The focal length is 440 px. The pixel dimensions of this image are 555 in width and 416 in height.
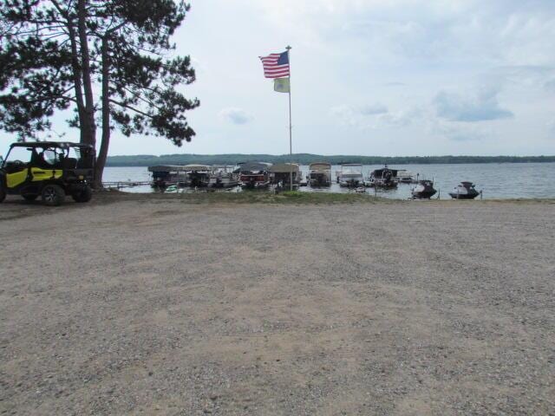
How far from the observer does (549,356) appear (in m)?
3.26

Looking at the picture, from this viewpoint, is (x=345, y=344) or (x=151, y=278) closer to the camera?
(x=345, y=344)

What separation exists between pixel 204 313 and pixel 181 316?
0.22 metres

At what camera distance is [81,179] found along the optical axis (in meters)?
14.4

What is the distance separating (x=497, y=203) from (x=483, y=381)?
44.7ft

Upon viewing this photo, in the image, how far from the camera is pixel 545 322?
12.8ft

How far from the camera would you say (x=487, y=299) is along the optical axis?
458cm

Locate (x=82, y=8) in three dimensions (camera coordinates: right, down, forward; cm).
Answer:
(-768, -788, 1720)

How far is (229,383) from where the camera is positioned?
9.68 feet

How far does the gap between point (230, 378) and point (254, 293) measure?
184cm

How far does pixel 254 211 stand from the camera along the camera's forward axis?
42.2ft

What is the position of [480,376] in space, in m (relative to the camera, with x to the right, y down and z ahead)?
(1.40, 1.16, 2.99)

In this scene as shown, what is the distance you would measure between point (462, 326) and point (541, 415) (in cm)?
133

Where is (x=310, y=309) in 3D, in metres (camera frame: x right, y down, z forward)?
(0.33, 1.00, 4.30)

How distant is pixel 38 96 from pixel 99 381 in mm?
17092

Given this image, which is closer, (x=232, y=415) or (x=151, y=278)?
(x=232, y=415)

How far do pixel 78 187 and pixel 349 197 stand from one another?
9.50m

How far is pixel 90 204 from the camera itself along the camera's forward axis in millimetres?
14484

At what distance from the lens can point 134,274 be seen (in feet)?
18.7

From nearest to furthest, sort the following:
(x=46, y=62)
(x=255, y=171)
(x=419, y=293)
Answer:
(x=419, y=293) → (x=46, y=62) → (x=255, y=171)

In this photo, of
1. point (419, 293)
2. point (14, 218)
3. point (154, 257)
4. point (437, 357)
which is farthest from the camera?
point (14, 218)

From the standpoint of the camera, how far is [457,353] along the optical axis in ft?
11.0

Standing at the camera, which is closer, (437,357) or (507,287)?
(437,357)
